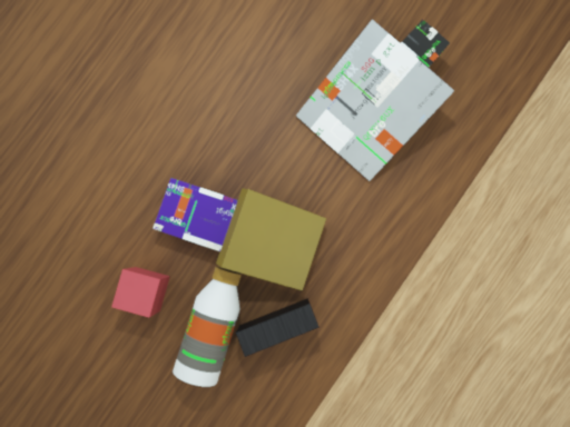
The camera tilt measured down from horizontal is 87 deg.
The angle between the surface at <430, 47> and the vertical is 90 deg.
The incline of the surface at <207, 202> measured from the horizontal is 0 deg.
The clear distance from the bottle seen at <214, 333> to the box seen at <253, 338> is 0.4 centimetres.
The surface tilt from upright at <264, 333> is 90 deg.
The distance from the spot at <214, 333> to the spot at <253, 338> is 4.2 centimetres.
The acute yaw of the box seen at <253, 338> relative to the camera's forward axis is 68 deg.
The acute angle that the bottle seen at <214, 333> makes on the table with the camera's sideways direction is 73 deg.
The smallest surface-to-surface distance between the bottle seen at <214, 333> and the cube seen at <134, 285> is 3.9 centimetres.
